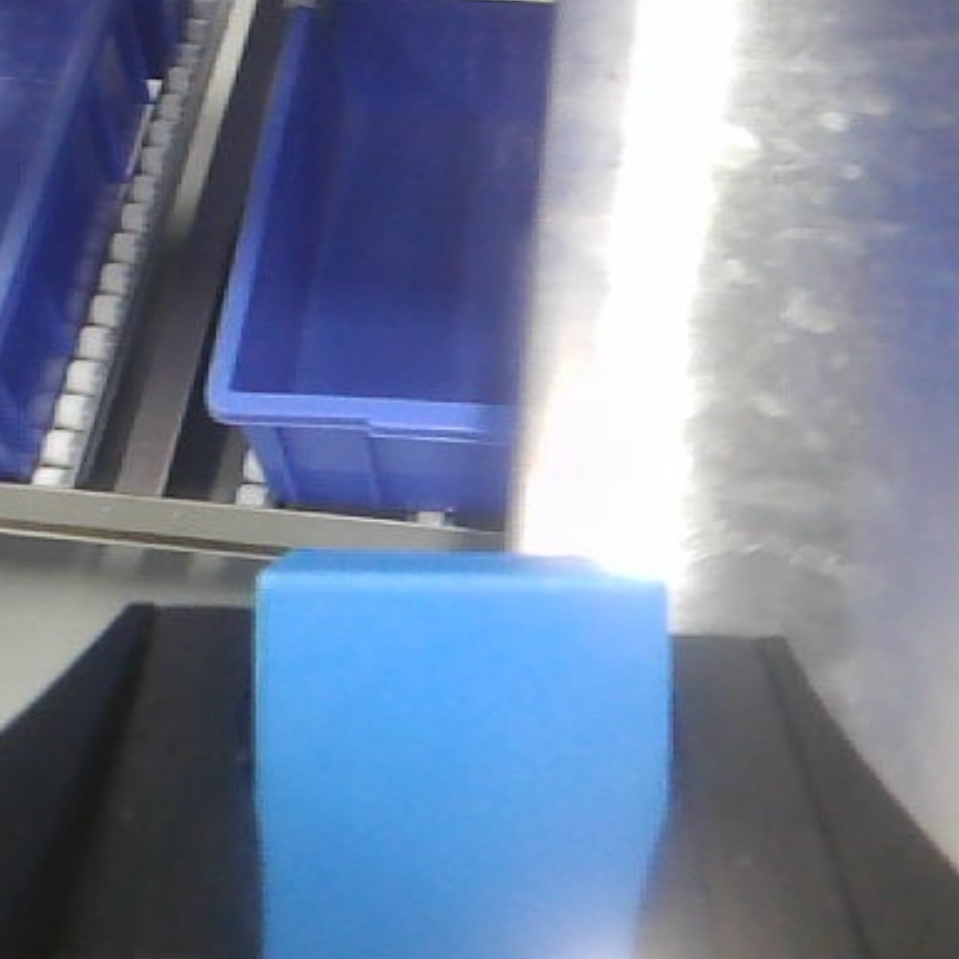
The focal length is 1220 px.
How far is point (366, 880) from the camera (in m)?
0.102
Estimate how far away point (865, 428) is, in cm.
30.1
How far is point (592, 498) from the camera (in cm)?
28.7
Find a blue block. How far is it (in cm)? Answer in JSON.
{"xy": [458, 773], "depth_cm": 10.0}
